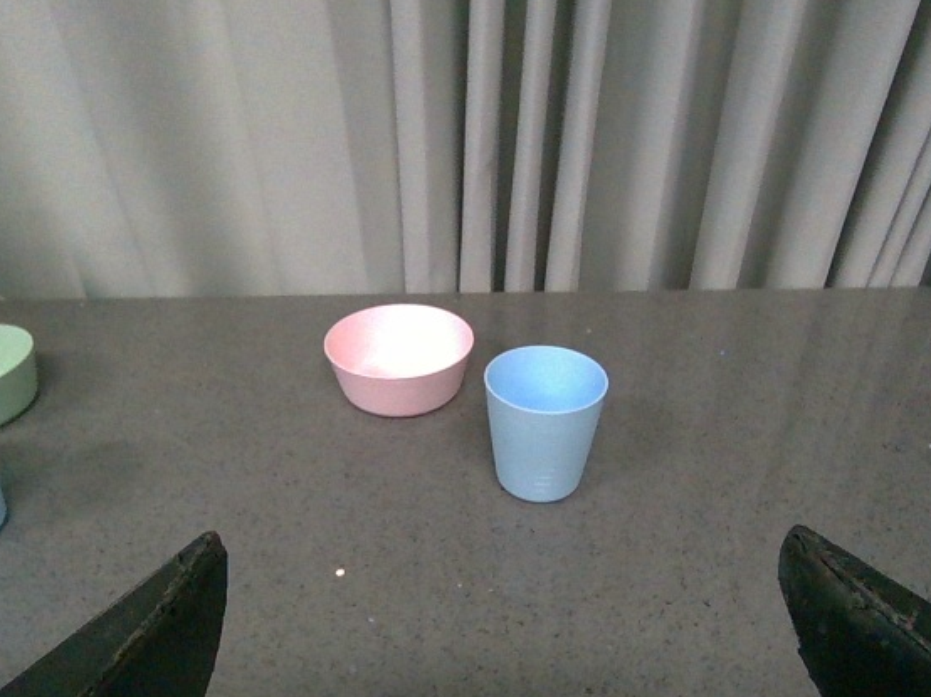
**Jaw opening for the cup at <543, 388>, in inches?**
Around 2.5 inches across.

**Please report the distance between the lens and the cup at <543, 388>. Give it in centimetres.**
45.8 centimetres.

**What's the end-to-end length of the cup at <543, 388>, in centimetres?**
About 10.3 centimetres, I think.

